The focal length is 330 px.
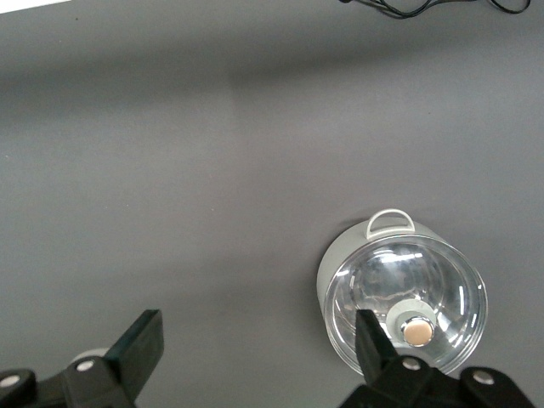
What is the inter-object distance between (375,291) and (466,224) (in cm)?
20.5

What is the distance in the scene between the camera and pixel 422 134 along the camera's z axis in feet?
1.90

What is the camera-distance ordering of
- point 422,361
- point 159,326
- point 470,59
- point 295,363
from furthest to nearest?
point 295,363 → point 470,59 → point 159,326 → point 422,361

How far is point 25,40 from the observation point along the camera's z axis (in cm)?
59.3

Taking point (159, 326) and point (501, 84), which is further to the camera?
point (501, 84)

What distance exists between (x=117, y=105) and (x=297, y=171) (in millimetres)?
351

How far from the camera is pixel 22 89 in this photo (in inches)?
23.86

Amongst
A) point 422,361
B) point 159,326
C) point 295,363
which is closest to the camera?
point 422,361

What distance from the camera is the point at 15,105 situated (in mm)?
611

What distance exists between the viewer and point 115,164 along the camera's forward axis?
2.024 ft

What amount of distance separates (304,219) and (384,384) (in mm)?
521

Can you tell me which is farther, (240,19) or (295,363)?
(295,363)

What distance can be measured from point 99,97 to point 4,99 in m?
0.18

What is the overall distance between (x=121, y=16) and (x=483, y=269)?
80.2 cm

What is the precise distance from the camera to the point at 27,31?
59.0 cm

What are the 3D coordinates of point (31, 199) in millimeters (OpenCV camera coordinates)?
(-474, -12, 637)

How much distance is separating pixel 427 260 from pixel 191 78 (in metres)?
0.52

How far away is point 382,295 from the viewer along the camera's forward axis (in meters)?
0.61

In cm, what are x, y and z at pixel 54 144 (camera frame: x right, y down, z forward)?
(-41.6, -11.5, 61.8)

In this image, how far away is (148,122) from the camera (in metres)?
0.60

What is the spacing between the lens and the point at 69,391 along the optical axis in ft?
0.31

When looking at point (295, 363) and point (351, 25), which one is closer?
point (351, 25)

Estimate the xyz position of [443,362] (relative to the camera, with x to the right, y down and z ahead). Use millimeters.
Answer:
(258, 241, 499)
